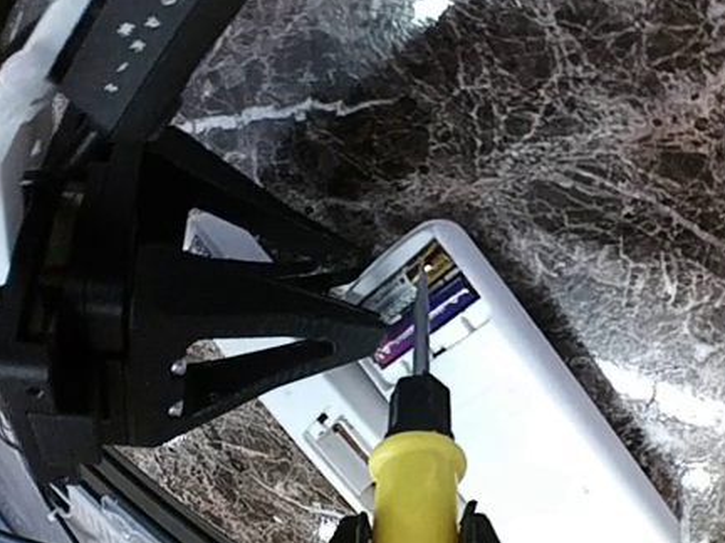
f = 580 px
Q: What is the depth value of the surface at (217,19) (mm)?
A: 90 mm
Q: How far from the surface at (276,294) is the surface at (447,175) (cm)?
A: 6.5 cm
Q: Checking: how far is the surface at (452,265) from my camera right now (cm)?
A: 15.9 cm
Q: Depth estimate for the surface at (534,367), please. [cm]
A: 15.2 cm
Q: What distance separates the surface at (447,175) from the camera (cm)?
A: 17.1 cm
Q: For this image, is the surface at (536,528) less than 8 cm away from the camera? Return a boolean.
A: False
